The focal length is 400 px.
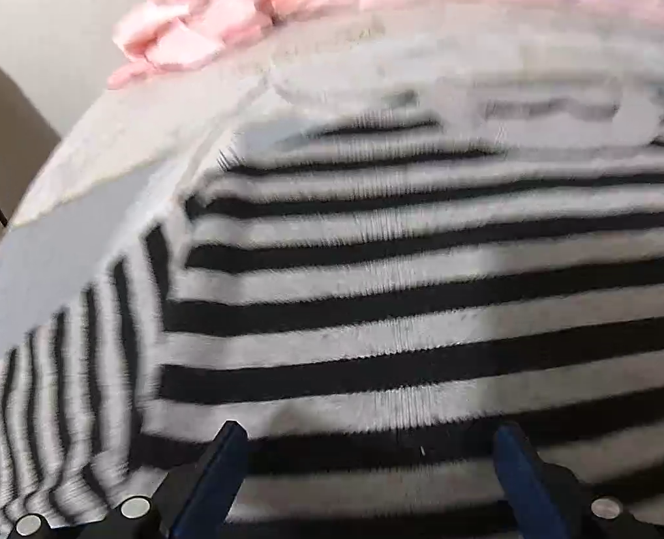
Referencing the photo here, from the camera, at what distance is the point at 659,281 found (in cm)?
12.5

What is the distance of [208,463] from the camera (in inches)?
3.47

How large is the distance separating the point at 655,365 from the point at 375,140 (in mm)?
174

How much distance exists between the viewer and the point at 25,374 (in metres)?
0.193

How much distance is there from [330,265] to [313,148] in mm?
83

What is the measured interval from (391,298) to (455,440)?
0.059 meters

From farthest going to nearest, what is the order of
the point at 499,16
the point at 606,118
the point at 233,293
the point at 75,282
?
the point at 499,16 > the point at 75,282 > the point at 606,118 > the point at 233,293

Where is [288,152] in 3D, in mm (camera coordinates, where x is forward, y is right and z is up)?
(218, -25, 66)

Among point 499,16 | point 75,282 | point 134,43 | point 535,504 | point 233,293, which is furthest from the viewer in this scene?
point 134,43

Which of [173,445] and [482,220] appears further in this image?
[482,220]

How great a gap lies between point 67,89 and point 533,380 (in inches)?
40.39

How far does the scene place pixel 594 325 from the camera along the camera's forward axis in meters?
0.123

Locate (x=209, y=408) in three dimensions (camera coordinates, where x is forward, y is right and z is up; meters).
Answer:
(0.134, -0.045, -0.049)

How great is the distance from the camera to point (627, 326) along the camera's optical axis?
4.66 inches

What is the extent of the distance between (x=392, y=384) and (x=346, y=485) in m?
0.037

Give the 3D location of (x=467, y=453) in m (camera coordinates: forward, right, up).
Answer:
(0.109, 0.042, -0.056)

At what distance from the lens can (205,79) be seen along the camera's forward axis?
380 millimetres

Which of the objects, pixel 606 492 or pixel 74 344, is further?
pixel 74 344

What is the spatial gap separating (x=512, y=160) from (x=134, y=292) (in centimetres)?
20.6

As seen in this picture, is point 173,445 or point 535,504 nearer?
point 535,504

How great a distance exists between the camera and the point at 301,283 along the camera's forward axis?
0.163 meters

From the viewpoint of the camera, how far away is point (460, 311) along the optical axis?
14.2cm

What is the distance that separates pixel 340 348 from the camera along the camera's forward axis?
0.143 m
